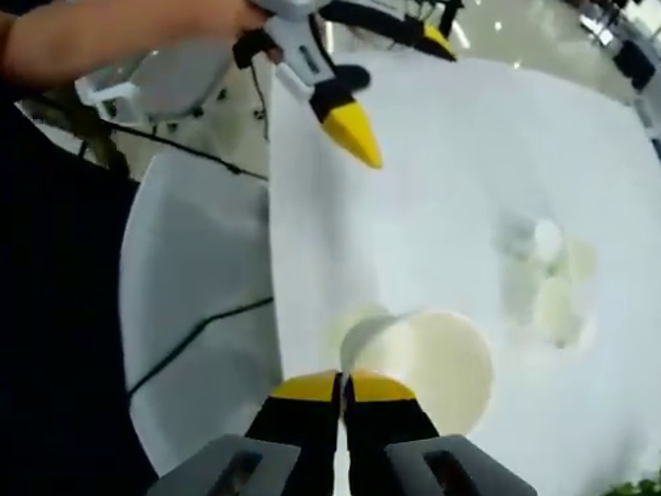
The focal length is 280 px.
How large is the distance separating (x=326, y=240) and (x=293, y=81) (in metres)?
0.225

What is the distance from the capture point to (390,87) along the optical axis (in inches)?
16.27

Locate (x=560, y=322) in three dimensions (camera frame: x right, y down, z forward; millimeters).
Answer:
(279, 91, 242)

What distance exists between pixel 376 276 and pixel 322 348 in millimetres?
113

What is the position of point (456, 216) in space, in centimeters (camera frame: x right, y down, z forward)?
(17.4, -4.4, 35.7)

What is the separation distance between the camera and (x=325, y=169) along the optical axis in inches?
15.00

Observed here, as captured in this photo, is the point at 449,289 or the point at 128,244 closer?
the point at 128,244

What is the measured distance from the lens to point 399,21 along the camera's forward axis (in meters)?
0.193

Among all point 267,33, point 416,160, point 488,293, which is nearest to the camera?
point 267,33

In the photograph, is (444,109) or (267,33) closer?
(267,33)

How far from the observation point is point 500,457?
0.889 feet

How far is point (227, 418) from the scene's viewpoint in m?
0.261

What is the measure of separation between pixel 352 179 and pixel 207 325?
0.263m

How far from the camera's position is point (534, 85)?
41.7 cm

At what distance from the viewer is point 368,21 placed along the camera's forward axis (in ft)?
0.620

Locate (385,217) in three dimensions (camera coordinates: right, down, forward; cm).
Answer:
(7.2, -4.0, 36.1)

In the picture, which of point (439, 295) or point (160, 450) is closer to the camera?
point (160, 450)

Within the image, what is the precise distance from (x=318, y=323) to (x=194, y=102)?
82.0 cm

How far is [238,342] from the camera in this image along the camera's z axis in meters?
0.310

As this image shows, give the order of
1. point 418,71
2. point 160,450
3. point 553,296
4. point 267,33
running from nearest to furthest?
point 267,33
point 160,450
point 553,296
point 418,71

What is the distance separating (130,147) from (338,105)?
1799 millimetres

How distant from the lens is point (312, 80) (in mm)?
158

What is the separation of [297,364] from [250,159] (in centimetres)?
118.1
